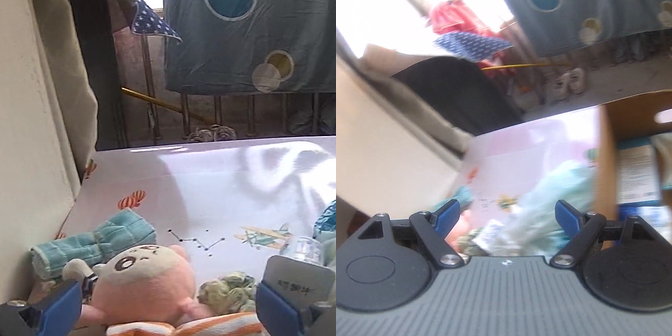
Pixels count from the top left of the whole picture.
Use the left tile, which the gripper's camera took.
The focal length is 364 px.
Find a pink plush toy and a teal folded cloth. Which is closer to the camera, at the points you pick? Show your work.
Pink plush toy: pixel (145, 283), depth ≈ 29.3 cm
Teal folded cloth: pixel (91, 244), depth ≈ 41.8 cm
Depths: 29.3 < 41.8
Closer: pink plush toy
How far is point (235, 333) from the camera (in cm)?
25.3
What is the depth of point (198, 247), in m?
0.43
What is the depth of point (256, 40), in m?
1.34
